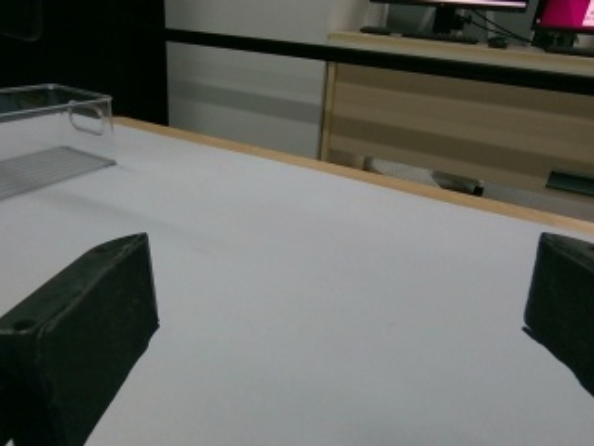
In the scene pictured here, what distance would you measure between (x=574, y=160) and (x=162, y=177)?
4.329ft

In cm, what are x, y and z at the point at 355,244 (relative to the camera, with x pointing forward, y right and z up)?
(33.2, 4.8, -1.8)

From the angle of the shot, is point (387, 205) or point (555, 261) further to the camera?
point (387, 205)

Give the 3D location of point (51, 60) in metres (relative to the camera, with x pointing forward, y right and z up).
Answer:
(1.127, -0.683, 0.452)

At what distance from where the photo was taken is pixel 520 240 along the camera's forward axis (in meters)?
0.357

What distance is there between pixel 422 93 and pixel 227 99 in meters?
0.790

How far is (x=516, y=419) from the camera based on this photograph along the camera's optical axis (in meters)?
0.191

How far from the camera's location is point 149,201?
0.379 meters

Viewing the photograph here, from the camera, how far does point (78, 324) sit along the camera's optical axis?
6.7 cm

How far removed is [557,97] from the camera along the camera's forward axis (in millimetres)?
1203

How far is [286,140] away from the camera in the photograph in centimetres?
164.5

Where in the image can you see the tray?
(4, 119)

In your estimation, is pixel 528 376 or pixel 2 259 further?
pixel 2 259

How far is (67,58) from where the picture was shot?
45.95 inches

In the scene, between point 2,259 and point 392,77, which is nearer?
point 2,259

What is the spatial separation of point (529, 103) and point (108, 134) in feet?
4.154

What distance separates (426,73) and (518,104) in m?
0.433

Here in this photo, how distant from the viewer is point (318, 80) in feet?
4.870
